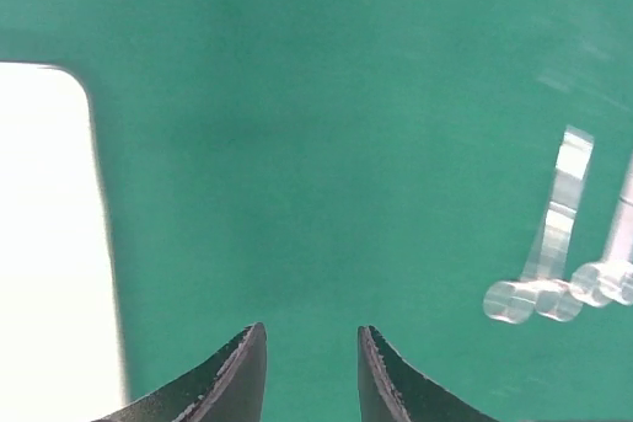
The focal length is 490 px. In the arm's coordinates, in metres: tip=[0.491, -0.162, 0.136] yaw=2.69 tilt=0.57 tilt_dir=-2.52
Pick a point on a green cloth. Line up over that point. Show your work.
Green cloth: at (327, 149)
Where the gripper would land: (257, 227)
Gap right in the picture ≈ 0.038 m
Gap up in the picture ≈ 0.038 m
Picture right, in the arm's axes = (cos(yaw), sin(yaw)) = (cos(2.69), sin(2.69)) = (-0.900, 0.436)
Picture up, in the arm's axes = (-sin(yaw), cos(yaw)) = (-0.436, -0.900)
Move = gap right × picture right + gap up × picture up = 0.038 × (-0.900, 0.436) + 0.038 × (-0.436, -0.900) = (-0.051, -0.018) m
New position = tip + move = (0.491, -0.162) + (-0.051, -0.018) = (0.440, -0.180) m
Distance to move = √((-0.051)² + (-0.018)²) = 0.054 m
Lined up before moving (within 0.02 m)? 0.054 ≥ 0.02, so no
